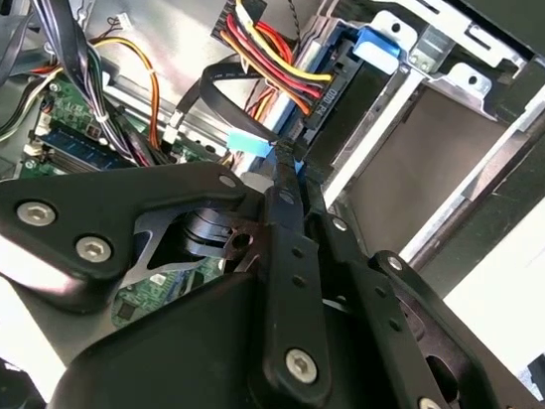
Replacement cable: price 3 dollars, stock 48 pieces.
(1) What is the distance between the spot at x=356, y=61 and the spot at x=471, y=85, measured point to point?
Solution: ~0.044 meters
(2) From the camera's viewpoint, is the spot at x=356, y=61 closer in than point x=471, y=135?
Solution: Yes
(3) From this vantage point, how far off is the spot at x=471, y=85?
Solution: It's roughly 0.150 meters from the lens.
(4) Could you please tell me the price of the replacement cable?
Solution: The replacement cable costs 3 dollars.
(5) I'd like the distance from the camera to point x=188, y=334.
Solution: Depth: 0.067 meters.
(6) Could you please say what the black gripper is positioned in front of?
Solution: An open computer case
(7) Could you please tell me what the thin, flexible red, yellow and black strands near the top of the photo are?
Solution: Wires
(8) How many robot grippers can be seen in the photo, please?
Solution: One
